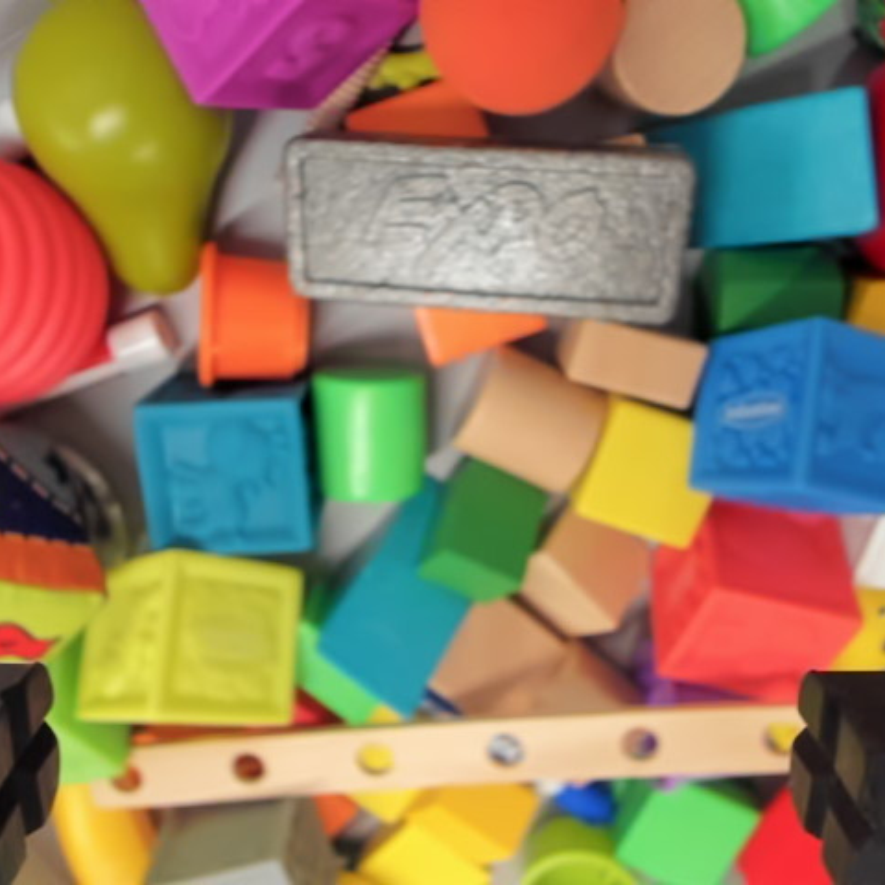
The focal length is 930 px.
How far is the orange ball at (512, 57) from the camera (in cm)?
27.6
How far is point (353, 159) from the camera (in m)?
0.289
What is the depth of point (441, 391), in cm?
36.2
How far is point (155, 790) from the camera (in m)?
0.369
